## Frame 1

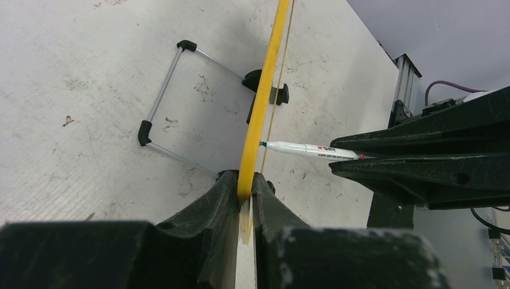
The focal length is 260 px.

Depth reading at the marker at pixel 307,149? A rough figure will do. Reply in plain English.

Close to 7 inches.

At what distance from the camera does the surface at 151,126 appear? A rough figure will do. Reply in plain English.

About 11 inches.

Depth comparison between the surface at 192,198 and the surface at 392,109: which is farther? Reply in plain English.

That's the surface at 392,109.

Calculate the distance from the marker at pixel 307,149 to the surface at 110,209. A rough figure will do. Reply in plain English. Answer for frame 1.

Around 7 inches, point to point.

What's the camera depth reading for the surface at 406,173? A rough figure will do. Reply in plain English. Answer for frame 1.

Around 7 inches.

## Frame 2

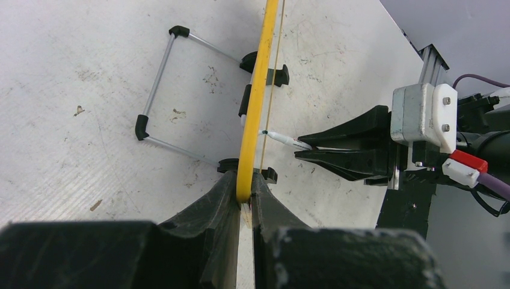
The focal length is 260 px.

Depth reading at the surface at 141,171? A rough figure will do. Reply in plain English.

Roughly 11 inches from the viewpoint.

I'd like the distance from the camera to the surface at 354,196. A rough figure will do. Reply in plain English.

Maybe 17 inches.

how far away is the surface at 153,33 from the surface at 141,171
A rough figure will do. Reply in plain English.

The distance is about 7 inches.

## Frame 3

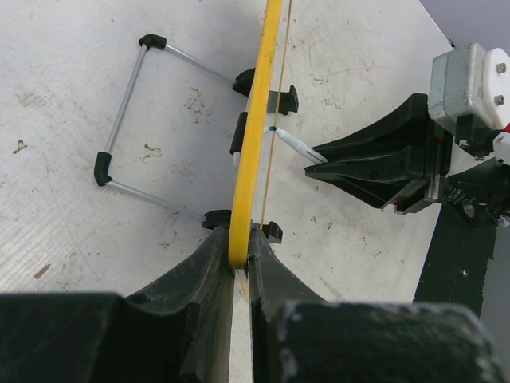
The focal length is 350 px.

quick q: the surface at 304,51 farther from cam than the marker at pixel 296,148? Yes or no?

Yes

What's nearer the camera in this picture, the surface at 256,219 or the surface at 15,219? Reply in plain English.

The surface at 15,219.

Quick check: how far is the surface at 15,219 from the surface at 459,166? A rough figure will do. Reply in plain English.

roughly 12 inches

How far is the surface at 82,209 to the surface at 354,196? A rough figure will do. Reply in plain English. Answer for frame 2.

Roughly 15 inches.

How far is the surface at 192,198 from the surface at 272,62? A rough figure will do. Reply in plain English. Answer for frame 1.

About 8 inches, straight-line.

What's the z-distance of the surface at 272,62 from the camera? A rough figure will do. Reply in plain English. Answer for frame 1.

Depth: 5 inches.

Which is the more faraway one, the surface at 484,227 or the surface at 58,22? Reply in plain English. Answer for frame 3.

The surface at 484,227, by depth.

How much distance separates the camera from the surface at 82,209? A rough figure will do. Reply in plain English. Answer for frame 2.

The camera is 9 inches from the surface at 82,209.

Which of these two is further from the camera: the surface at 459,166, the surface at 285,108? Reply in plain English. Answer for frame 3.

The surface at 285,108 is the farther one.

